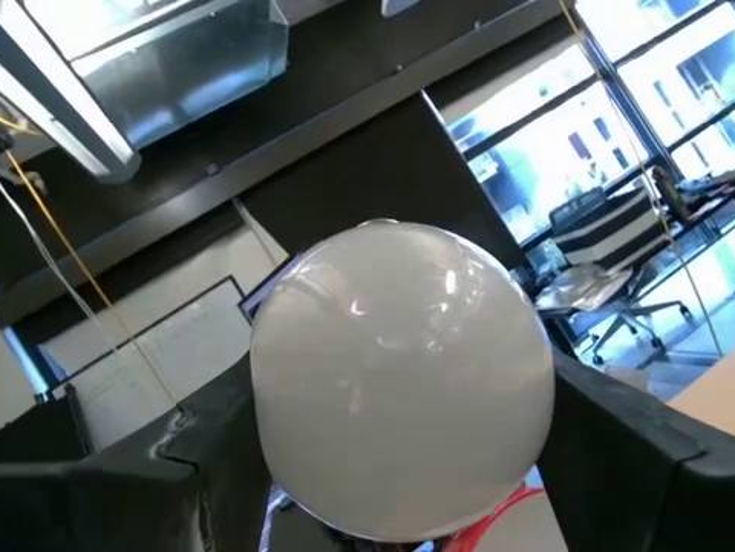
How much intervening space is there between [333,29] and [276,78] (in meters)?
0.580

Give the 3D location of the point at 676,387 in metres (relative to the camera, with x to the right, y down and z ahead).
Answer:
(1.627, 0.587, 2.630)

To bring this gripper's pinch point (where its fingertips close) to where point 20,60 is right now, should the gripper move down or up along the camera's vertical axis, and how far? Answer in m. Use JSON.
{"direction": "up", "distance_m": 0.591}

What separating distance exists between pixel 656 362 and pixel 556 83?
2304 mm

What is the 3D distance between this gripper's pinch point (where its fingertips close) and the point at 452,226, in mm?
3538

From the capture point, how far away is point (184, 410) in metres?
0.071

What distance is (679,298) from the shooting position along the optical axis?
11.020 ft

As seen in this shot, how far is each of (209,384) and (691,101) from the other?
5.126 m

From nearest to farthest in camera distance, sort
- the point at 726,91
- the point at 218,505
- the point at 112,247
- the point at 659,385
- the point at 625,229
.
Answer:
the point at 218,505
the point at 625,229
the point at 659,385
the point at 112,247
the point at 726,91

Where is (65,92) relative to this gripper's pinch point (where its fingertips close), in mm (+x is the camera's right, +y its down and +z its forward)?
(-950, -588, 1397)

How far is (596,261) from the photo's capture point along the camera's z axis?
2.232 metres

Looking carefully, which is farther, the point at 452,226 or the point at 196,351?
the point at 452,226

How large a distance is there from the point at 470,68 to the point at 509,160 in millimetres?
782

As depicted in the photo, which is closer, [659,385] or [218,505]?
[218,505]

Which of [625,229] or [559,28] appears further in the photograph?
[559,28]

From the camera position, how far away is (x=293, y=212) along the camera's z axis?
11.149 feet

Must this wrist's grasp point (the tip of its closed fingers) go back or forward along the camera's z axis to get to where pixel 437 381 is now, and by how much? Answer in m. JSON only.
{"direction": "back", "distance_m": 0.033}

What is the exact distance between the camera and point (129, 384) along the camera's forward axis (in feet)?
9.076

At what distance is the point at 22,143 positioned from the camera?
9.672 feet

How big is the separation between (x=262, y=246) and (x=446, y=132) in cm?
158.6

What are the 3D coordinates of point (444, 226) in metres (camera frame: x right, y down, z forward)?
(0.551, -0.357, 3.567)

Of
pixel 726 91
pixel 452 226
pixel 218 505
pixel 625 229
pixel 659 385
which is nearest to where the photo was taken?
pixel 218 505

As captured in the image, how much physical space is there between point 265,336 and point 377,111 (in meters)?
3.699

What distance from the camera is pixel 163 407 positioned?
9.125 feet

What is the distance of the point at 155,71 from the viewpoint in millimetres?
2461

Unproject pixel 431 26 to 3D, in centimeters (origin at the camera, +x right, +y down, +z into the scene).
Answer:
(47.8, -188.6, 374.8)

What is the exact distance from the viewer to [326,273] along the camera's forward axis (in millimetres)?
84
